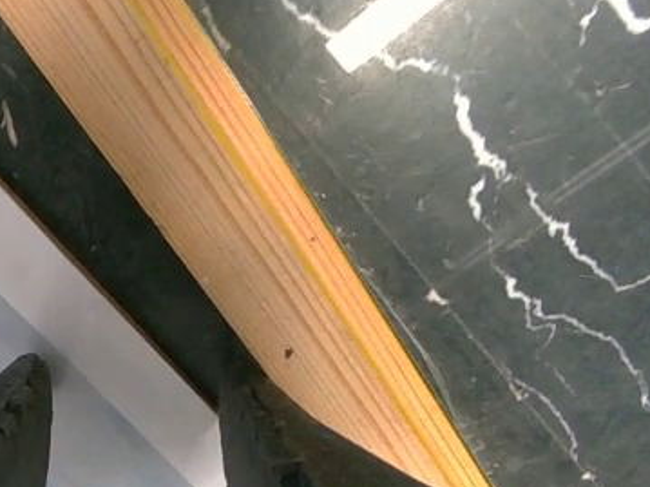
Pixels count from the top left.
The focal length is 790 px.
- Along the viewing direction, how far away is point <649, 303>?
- 16.2 cm
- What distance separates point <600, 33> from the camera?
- 13.7 cm
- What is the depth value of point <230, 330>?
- 14.7 cm
